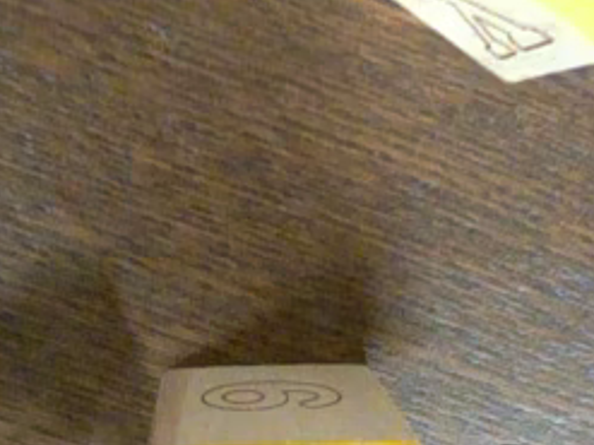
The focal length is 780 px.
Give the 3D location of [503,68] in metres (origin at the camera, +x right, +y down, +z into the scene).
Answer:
(0.029, -0.021, 0.109)

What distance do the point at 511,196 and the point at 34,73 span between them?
2.79 inches

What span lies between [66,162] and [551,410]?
81 millimetres

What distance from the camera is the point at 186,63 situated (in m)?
0.111

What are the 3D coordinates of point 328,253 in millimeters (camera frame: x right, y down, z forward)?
(5, 5, 115)

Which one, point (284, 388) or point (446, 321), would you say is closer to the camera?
point (284, 388)

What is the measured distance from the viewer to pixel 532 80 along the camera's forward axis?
115 mm

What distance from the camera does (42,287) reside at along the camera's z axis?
11.1 centimetres

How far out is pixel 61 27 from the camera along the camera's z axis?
10.9 cm

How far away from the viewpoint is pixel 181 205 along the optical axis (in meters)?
0.112

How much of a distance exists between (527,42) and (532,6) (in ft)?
0.037

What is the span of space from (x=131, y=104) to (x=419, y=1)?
1.67 inches

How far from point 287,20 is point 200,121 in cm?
1.9

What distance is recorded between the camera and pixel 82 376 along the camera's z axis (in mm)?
113

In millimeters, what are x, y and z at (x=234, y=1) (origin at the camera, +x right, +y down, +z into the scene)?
(-9, -31, 111)

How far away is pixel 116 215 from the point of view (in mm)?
111

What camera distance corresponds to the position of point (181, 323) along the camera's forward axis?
0.114 m

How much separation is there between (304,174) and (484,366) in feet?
0.131

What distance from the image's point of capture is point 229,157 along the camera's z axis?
11.2 cm
